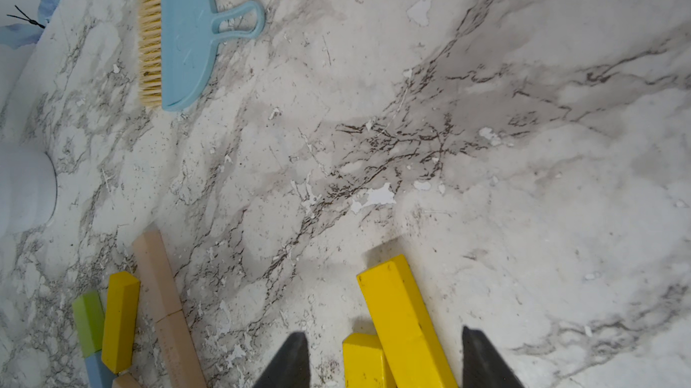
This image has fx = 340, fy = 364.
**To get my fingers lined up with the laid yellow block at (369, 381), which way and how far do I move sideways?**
0.5 cm to the left or so.

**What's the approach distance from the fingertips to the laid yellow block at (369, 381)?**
The laid yellow block at (369, 381): 6.4 cm.

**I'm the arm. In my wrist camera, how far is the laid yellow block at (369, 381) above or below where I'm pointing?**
Offset is 11.4 cm down.

